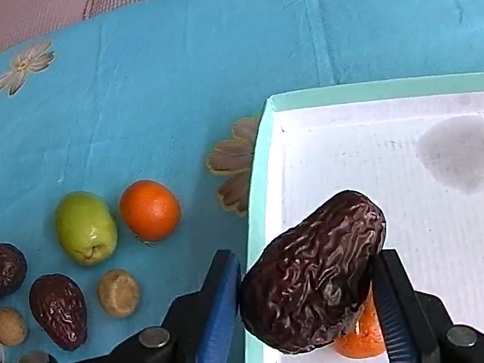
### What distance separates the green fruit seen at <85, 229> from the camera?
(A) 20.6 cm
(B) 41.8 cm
A

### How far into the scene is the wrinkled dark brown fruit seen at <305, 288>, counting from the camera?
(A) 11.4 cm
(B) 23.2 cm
A

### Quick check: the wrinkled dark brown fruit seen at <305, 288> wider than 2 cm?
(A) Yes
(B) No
A

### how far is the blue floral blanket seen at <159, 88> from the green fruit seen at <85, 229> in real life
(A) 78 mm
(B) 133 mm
B

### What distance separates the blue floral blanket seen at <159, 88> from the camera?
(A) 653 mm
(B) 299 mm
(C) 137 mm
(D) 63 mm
B

